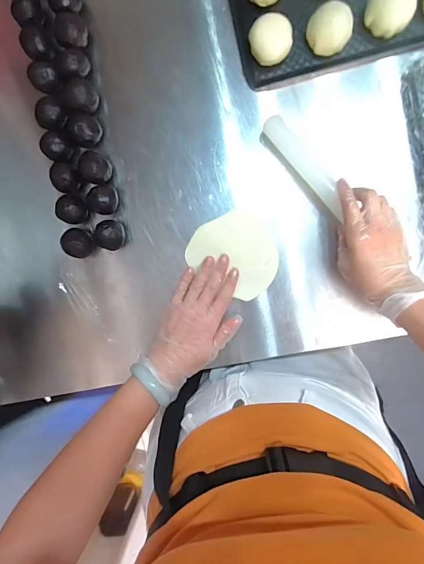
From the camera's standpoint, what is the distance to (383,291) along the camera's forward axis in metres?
0.37

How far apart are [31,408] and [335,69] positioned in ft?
2.56

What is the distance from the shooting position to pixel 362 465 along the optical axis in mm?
321

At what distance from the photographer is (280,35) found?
39.8cm

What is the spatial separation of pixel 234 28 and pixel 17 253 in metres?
0.49

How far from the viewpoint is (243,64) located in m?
0.43

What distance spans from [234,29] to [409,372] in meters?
0.57

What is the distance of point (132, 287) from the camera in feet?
3.25

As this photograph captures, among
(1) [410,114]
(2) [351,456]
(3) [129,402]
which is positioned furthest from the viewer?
(1) [410,114]

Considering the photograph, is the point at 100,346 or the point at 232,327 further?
the point at 100,346

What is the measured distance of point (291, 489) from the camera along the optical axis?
10.59 inches

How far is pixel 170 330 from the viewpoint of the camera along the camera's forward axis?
42.7 cm

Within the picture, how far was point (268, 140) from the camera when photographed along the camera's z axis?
0.42m

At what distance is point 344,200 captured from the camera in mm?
386

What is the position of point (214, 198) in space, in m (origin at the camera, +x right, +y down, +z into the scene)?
(0.004, -0.111, 0.457)

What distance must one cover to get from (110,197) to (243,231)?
178 mm

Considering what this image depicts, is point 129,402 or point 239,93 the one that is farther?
point 239,93

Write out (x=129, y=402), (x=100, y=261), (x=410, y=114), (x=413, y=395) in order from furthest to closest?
(x=100, y=261)
(x=413, y=395)
(x=410, y=114)
(x=129, y=402)

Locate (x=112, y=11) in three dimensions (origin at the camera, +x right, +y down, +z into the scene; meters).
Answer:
(-0.136, -0.371, 0.472)

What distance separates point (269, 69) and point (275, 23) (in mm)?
50

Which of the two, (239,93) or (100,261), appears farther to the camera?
(100,261)

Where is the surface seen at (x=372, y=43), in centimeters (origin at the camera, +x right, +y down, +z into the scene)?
(19.8, -29.5, 42.5)

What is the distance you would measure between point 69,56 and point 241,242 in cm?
31.0
